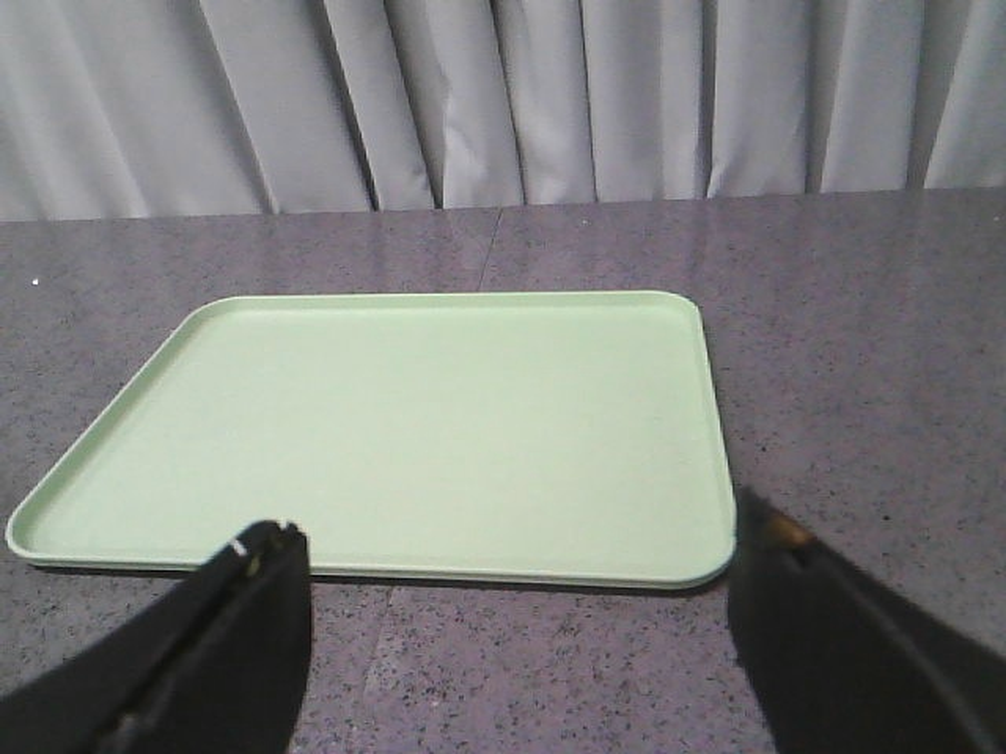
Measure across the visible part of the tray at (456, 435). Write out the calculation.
True size ≈ 38.0 cm
Edge pixels: (77, 439), (722, 439)
Size in pixels = 722 - 77 = 645 px
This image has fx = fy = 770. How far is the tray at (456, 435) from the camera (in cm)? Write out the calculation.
Distance = focal length * true size / size in pixels = 770 * 38.0 / 645 = 45.4 cm
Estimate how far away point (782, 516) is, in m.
0.108
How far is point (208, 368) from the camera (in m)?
0.546
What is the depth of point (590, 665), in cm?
32.8
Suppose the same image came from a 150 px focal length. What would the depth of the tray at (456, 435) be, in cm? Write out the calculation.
Distance = focal length * true size / size in pixels = 150 * 38.0 / 645 = 8.8 cm
